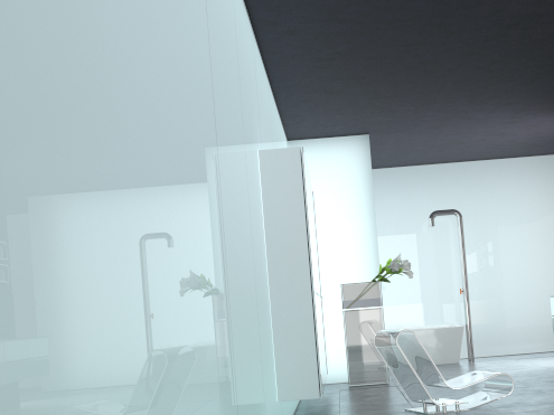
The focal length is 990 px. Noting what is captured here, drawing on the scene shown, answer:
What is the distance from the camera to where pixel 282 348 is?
8.62 m

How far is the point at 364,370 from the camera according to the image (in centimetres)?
1415

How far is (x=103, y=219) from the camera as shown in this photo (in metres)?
2.68

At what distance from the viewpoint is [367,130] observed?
15.0 meters

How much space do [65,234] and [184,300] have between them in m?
1.65

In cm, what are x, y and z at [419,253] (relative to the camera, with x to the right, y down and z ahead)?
(272, 88, 1888)

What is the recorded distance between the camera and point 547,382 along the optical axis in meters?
12.2

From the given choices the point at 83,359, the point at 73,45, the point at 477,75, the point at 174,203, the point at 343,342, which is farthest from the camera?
the point at 343,342

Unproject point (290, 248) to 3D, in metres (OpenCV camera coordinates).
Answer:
(0.12, 0.36, 8.70)

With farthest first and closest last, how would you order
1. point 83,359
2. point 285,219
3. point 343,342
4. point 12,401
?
point 343,342
point 285,219
point 83,359
point 12,401

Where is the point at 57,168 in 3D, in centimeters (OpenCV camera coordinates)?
(-49, -9, 228)

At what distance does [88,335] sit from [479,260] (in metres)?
17.0

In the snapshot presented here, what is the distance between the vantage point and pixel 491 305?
736 inches

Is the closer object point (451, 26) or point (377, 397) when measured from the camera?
point (451, 26)

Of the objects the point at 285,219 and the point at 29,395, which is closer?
the point at 29,395

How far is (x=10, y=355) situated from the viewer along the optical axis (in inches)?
72.1

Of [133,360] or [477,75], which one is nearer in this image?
[133,360]

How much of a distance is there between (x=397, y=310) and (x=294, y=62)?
9035 mm

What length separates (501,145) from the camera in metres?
17.5

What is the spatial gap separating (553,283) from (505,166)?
95.7 inches

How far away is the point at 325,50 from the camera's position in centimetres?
1036

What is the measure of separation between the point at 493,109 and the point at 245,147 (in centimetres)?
739

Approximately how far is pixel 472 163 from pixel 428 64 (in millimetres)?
8073
